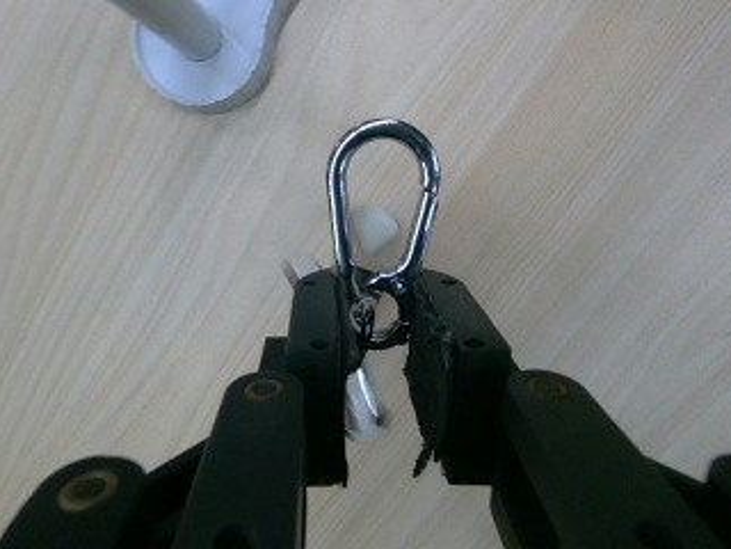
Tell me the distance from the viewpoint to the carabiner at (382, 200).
8.8 inches
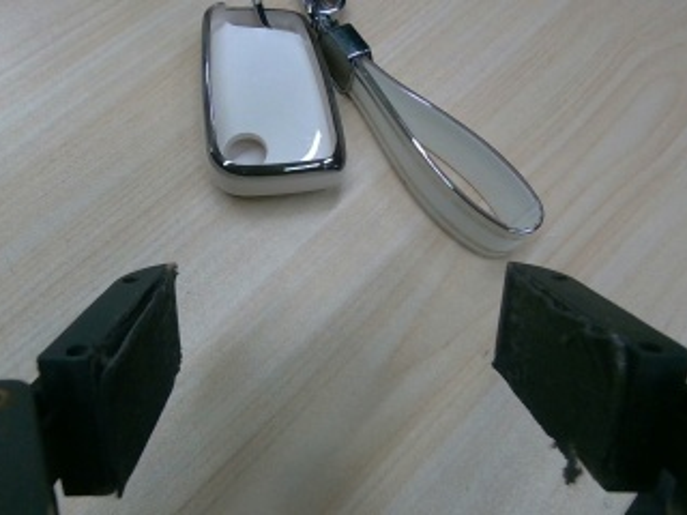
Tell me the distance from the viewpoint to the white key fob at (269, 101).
5.5 inches
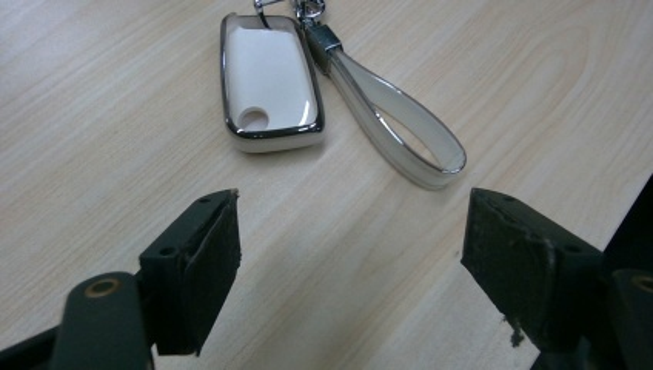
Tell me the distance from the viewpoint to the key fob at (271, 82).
5.5 inches
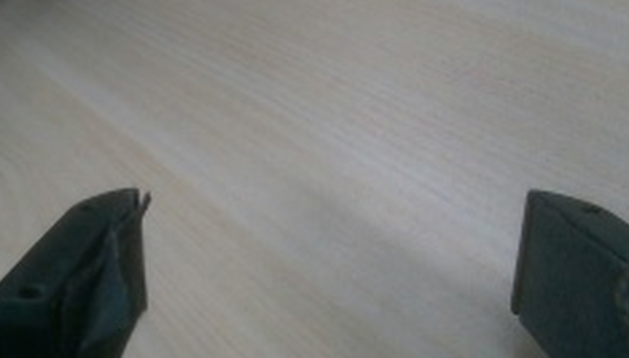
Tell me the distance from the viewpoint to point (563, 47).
5.7 inches
